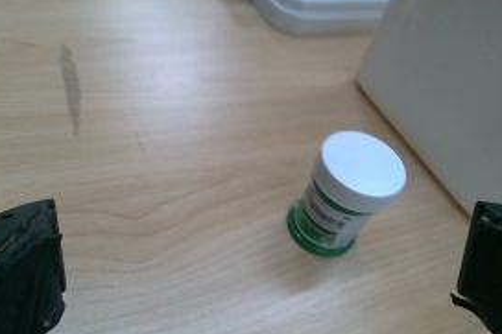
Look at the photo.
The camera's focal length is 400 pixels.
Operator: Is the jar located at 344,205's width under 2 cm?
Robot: No.
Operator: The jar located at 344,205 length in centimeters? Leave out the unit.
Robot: 6.3
